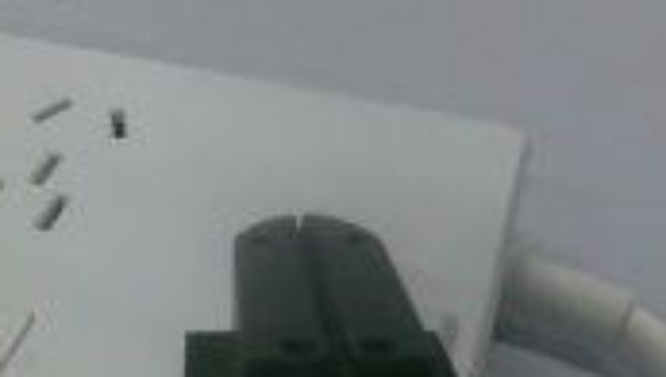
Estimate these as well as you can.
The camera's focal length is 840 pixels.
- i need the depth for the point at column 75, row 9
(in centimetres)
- about 22.0 centimeters
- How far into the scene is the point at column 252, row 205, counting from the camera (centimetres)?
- about 13.4 centimeters
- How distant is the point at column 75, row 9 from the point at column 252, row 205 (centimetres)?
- about 11.4 centimeters
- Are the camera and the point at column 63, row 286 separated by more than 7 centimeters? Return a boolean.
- true
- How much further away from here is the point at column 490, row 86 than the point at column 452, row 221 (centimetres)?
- about 6.5 centimeters
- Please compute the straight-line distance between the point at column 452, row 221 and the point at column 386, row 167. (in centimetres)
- about 1.5 centimeters
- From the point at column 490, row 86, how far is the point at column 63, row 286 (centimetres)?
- about 11.4 centimeters
